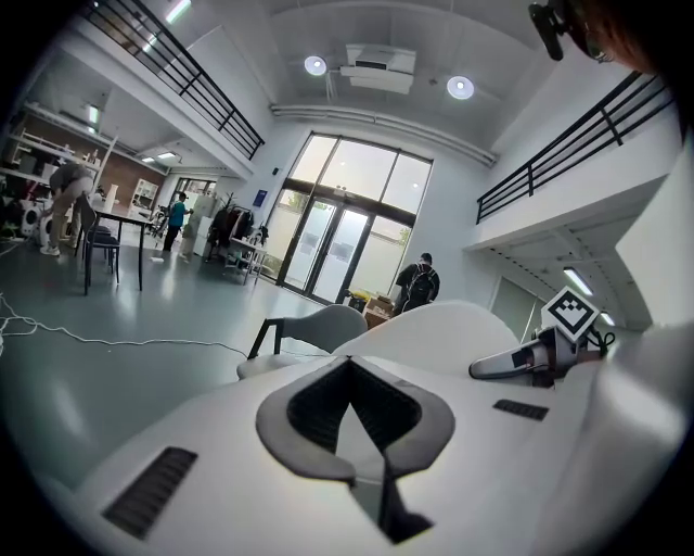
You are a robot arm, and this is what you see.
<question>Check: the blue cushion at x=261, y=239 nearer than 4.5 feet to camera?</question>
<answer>I don't see any blue cushion in this image.</answer>
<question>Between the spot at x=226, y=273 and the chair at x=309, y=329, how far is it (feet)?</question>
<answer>Straight line: 10.3 feet.</answer>
